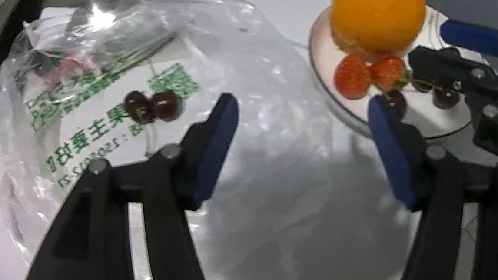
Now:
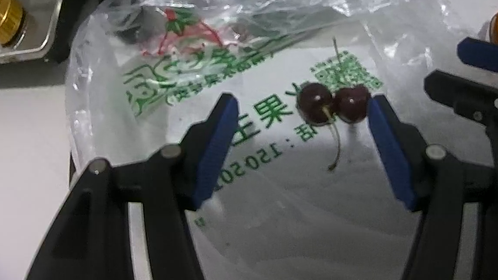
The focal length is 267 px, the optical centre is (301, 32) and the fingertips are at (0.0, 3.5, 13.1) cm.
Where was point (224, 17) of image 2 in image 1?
[81, 50]
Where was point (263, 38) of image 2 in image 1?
[110, 62]
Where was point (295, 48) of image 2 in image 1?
[142, 65]
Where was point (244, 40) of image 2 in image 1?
[98, 65]
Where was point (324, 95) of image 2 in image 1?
[137, 100]
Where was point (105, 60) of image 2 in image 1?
[15, 93]
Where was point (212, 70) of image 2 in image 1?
[82, 89]
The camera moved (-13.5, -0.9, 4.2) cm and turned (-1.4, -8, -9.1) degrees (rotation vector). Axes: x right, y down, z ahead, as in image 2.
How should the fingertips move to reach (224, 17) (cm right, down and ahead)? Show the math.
Same point in image 1: (81, 50)
Lens distortion: too large to triangulate
Depth by eye ≈ 18.8 cm
Right of the camera ≈ -5.6 cm
Down from the camera ≈ -1.1 cm
From the fingertips = (right, down, depth) − fingertips = (-5.6, -1.1, 18.8) − (0.0, 3.5, 13.1) = (-5.6, -4.6, 5.7) cm
Between the fingers? no
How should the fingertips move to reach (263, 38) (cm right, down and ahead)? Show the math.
Same point in image 1: (110, 62)
Lens distortion: too large to triangulate
Depth by eye ≈ 20.8 cm
Right of the camera = (x − centre x) × depth / focal length = (263 − 301) × 20.8 / 267 = -3.0 cm
Down from the camera = (y − centre y) × depth / focal length = (38 − 32) × 20.8 / 267 = 0.5 cm
From the fingertips = (right, down, depth) − fingertips = (-3.0, 0.5, 20.8) − (0.0, 3.5, 13.1) = (-3.0, -3.0, 7.7) cm
Between the fingers? no
